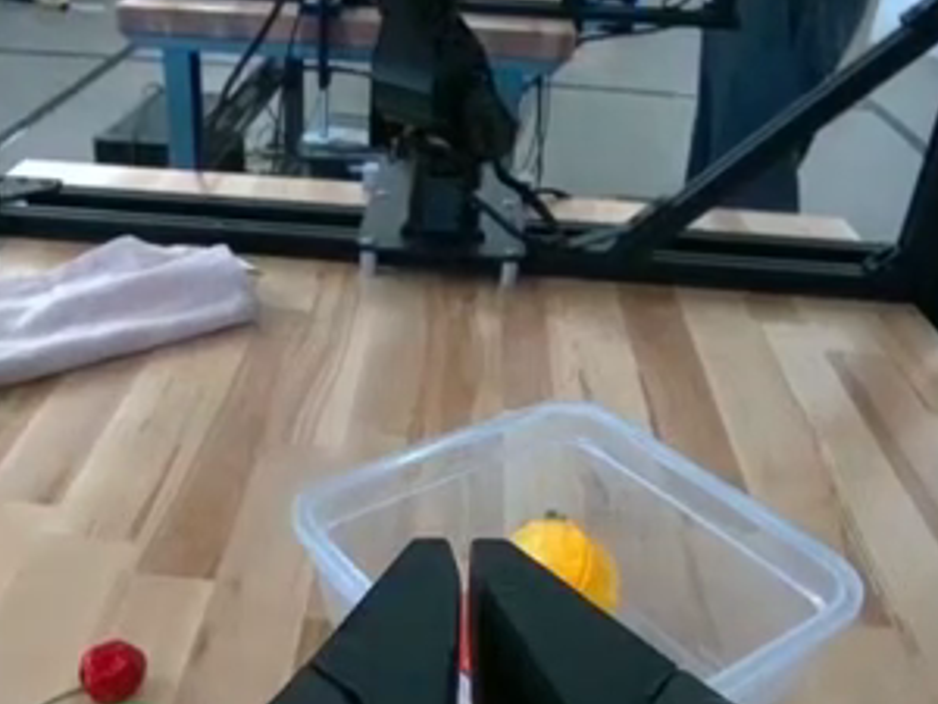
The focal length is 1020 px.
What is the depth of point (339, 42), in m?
1.73
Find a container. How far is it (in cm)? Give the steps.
Position in the image: (742, 592)
Opposite edges: (326, 481), (860, 600)
Size in pixels = √((860 - 326)² + (600 - 481)²) = 547 px
Real size ≈ 21.0 cm
Distance from the camera = focal length · real size / size in pixels = 1020 · 21.0 / 547 = 39.2 cm
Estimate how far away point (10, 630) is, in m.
0.44
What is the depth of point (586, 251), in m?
0.77
